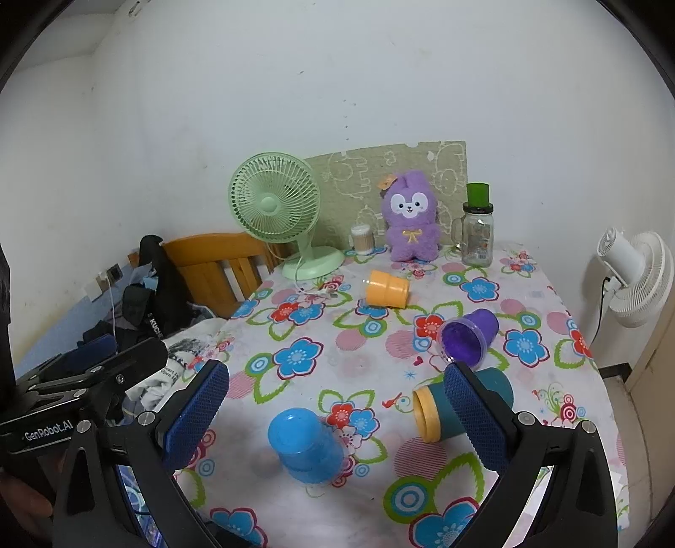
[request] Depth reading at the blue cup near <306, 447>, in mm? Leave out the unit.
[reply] 195
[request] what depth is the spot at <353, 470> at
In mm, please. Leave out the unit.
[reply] 234
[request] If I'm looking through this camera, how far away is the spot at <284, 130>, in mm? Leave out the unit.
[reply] 618
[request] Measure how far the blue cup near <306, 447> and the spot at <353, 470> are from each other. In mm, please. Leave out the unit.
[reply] 85
